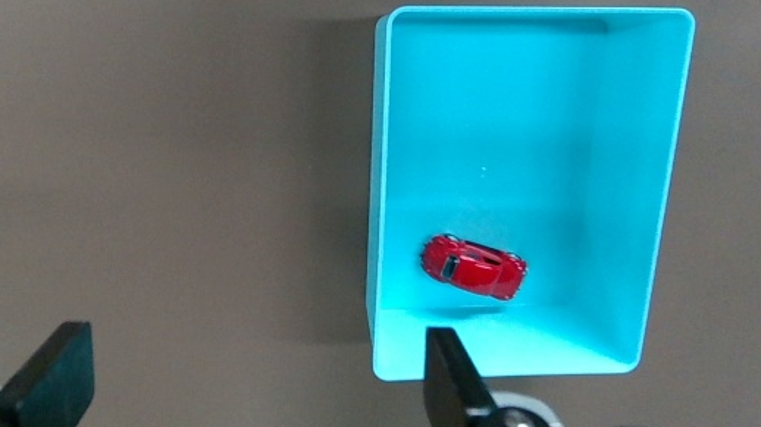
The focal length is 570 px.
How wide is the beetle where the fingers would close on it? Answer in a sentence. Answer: Edge to edge, the beetle spans 4.5 cm.
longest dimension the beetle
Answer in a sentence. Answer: At full length, the beetle measures close to 9.2 cm.
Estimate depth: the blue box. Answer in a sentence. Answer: The blue box is at a depth of 53.4 cm.
